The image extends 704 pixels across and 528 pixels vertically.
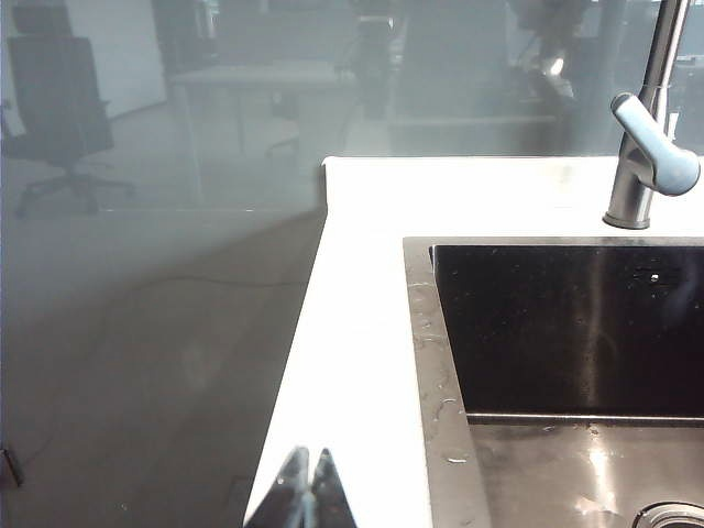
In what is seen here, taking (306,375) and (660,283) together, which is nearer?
(306,375)

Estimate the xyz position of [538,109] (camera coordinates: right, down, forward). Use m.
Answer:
(0.202, -0.178, 0.573)

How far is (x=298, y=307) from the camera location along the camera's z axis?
68.8 centimetres

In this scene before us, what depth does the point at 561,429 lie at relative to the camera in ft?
1.752

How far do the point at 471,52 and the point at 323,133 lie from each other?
0.186 m

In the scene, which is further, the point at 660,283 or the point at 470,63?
the point at 470,63

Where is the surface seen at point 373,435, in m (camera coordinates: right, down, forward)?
(0.006, 0.088, 0.259)

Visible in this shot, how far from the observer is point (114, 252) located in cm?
65.9

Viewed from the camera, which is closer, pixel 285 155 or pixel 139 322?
pixel 285 155

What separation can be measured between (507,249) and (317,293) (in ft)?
0.649

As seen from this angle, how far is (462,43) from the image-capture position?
0.545 m

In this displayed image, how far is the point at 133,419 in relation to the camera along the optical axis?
0.776 meters

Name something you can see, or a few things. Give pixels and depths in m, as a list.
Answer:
- black office chair (61, 99): 0.580 m
- long table (265, 83): 0.568 m

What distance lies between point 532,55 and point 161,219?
1.586 feet

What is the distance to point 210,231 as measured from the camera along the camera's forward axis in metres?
0.644

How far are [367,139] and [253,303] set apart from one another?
0.272 metres

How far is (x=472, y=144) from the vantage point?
0.592 metres

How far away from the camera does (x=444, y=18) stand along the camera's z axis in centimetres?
53.5
